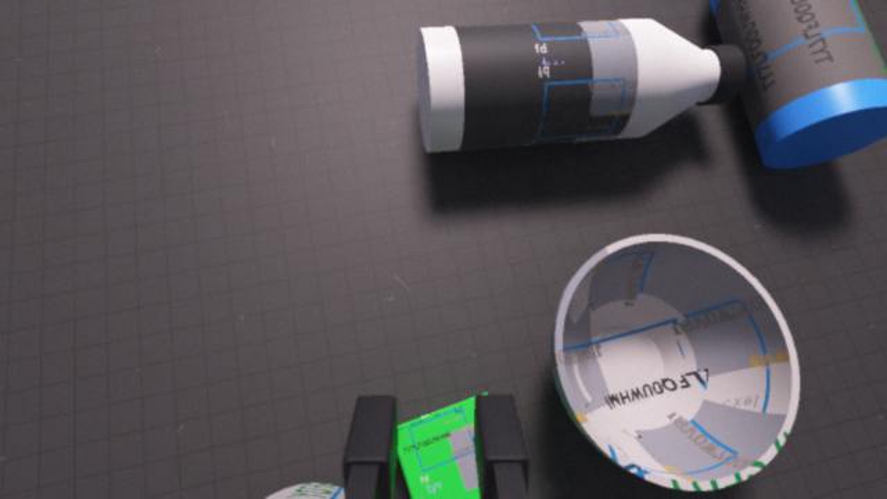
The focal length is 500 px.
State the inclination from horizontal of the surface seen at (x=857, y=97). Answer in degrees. 18
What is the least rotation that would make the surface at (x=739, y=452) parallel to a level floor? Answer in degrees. 77
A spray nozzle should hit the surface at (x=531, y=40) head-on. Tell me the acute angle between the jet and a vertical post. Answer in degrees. 8
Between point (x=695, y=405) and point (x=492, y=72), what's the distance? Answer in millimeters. 174
